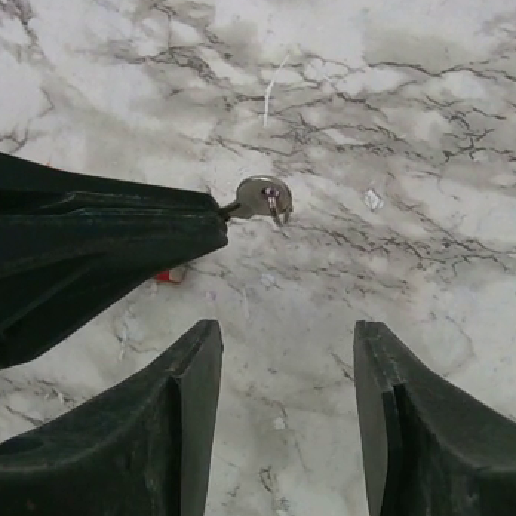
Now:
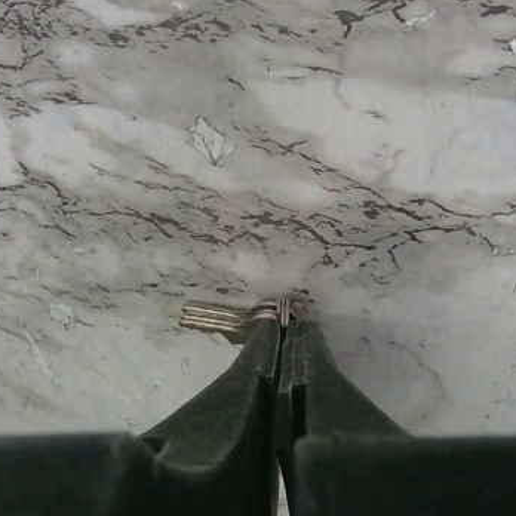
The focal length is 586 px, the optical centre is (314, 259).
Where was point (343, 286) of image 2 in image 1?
[425, 281]
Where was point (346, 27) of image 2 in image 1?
[447, 157]
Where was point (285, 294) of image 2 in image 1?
[394, 283]
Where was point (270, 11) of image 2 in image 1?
[413, 146]
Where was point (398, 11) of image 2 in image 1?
[471, 154]
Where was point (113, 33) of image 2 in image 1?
[338, 146]
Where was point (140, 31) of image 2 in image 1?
[351, 147]
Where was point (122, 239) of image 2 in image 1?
[314, 243]
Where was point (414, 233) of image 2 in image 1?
[466, 257]
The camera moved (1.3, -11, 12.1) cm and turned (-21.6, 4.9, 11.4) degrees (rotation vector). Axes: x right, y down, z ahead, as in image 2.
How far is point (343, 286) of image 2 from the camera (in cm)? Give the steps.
In image 1: (425, 281)
Lens distortion: small
Corrected for the turn = (425, 281) rotated by (21.6, -4.9, -11.4) degrees = (358, 35)
Disparity in y = 35 - 286 = -251 px
Pixels from centre = 35 - 259 = -224 px
Depth = (focal length * move down - pixels from centre * move ahead) / disparity = (586 * (-11) - (-224) * 12.1) / (-251) = (-6446 - (-2710.4)) / (-251) = -3735.6 / (-251) = 14.9 cm
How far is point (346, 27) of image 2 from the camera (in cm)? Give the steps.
In image 1: (447, 157)
Lens distortion: small
Corrected for the turn = (447, 157) rotated by (21.6, -4.9, -11.4) degrees = (362, -119)
Disparity in y = -119 - 27 = -146 px
Pixels from centre = -119 - 259 = -378 px
Depth = (focal length * move down - pixels from centre * move ahead) / disparity = (586 * (-11) - (-378) * 12.1) / (-146) = (-6446 - (-4573.8)) / (-146) = -1872.2 / (-146) = 12.8 cm
